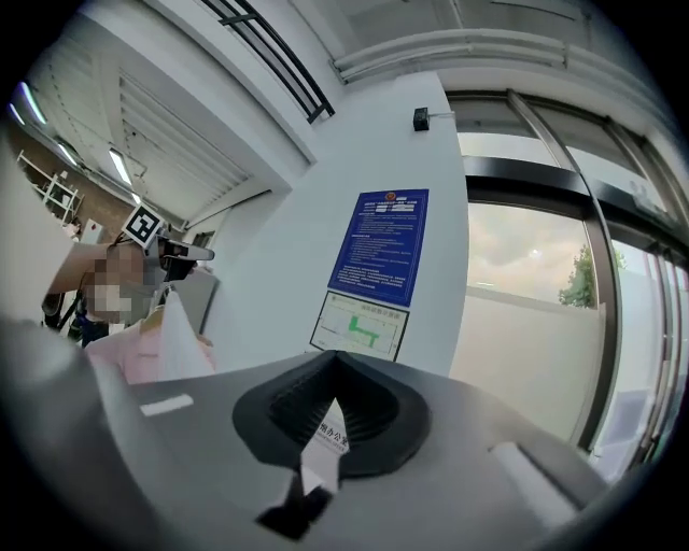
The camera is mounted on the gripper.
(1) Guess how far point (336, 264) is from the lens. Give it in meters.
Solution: around 0.616 m
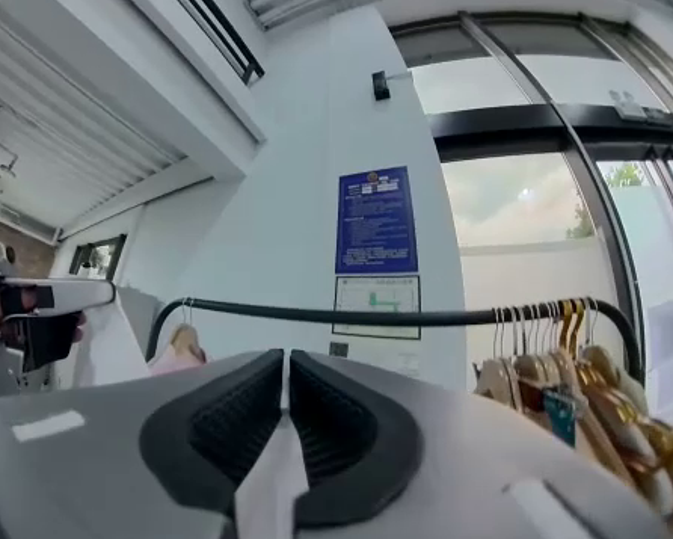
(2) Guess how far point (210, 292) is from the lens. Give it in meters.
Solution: around 1.042 m
